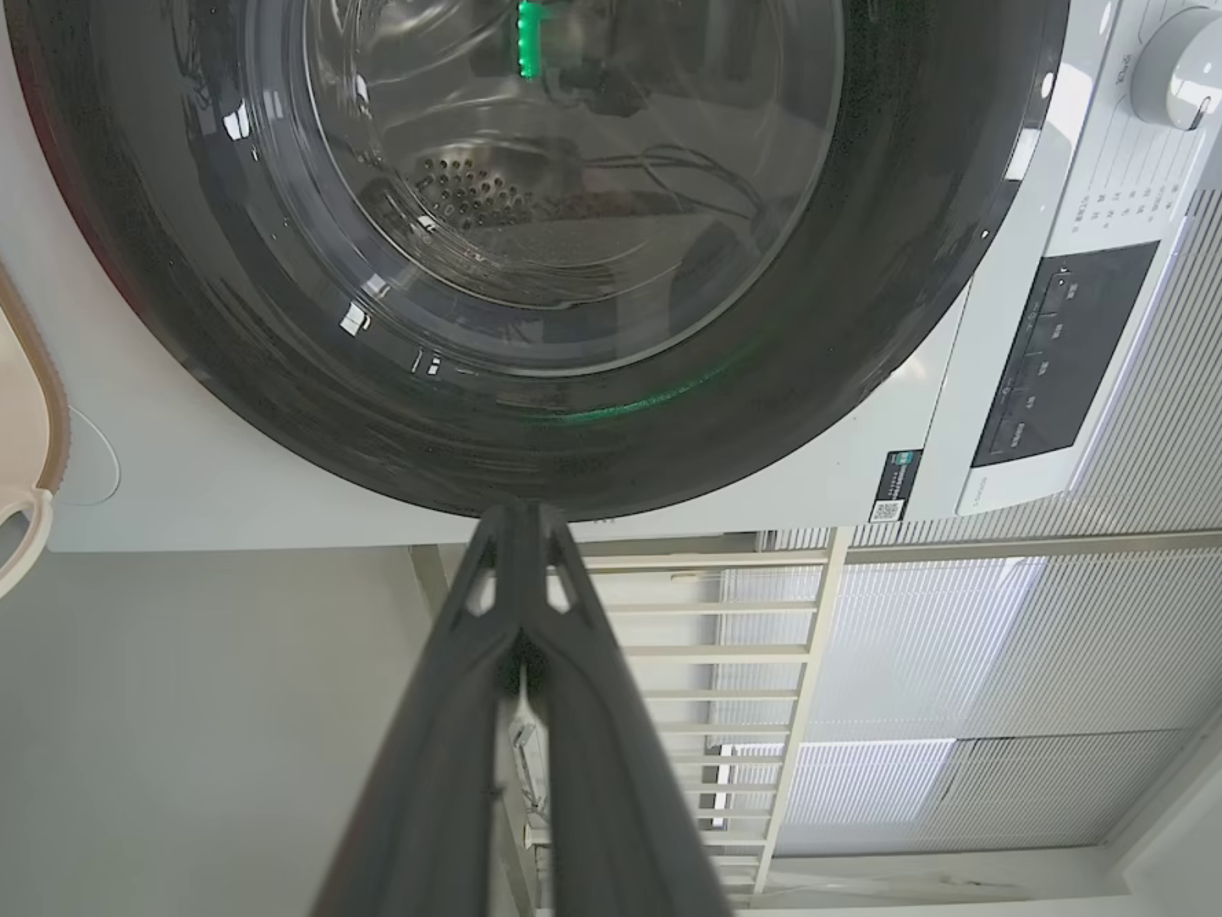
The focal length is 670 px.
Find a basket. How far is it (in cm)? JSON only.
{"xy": [7, 382], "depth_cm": 41.6}
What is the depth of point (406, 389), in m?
0.409
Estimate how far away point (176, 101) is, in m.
0.314
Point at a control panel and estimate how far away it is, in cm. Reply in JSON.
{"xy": [1052, 359], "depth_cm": 42.5}
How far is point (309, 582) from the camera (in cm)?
109.7
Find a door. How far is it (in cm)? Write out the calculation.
Position in the image: (899, 272)
Opposite edges: (79, 224), (1000, 224)
Size in pixels = 1000 − 79 = 921 px
Actual size ≈ 46.6 cm
Depth = focal length × actual size / size in pixels = 670 × 46.6 / 921 = 33.9 cm
